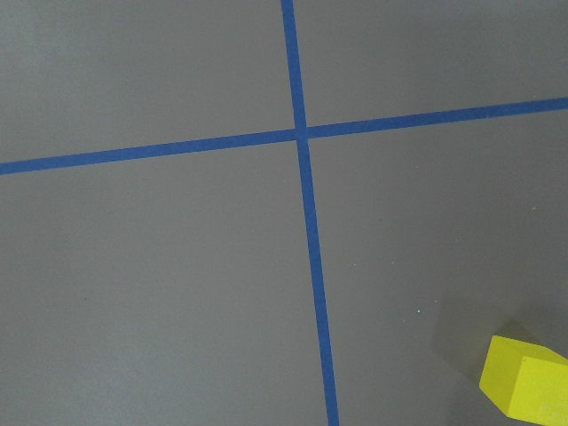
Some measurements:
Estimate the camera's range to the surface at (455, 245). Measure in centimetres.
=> That's 35.9 cm.
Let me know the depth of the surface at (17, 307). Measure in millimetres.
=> Depth: 369 mm.
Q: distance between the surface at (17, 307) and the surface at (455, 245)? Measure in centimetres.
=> Around 39.4 cm.
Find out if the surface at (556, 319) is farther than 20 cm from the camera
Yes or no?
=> yes
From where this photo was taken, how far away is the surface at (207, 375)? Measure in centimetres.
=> Estimated at 37.0 cm.
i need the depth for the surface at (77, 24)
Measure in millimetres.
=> About 354 mm from the camera.
